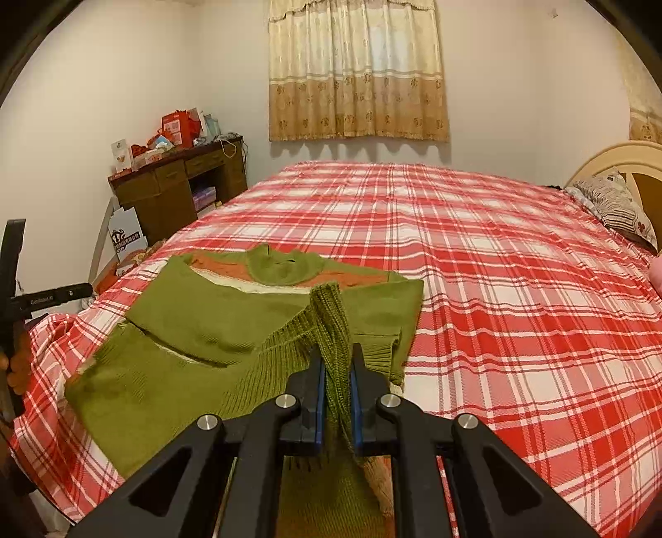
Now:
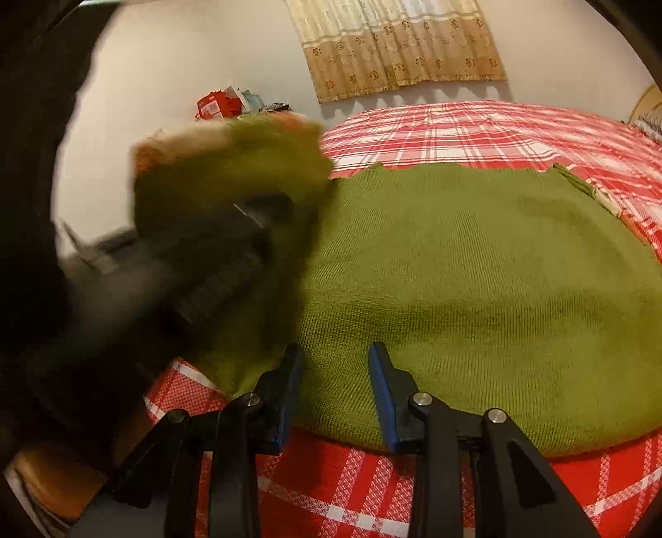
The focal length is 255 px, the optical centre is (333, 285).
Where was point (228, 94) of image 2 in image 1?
[191, 114]
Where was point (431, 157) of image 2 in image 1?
[307, 239]
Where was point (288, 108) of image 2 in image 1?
[241, 139]
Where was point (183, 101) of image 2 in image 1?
[151, 113]
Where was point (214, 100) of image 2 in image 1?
[177, 119]
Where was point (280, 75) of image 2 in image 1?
[242, 106]
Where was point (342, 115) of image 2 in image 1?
[288, 156]
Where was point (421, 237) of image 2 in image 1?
[251, 312]
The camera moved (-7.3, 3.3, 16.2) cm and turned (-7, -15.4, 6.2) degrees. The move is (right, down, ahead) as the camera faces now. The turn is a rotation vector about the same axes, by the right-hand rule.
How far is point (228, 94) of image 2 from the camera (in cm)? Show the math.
Same point in image 1: (191, 114)
Lens distortion: too large to triangulate
Depth ≈ 158.7 cm
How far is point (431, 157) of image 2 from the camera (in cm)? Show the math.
Same point in image 1: (307, 239)
Lens distortion: too large to triangulate
Depth ≈ 31.1 cm
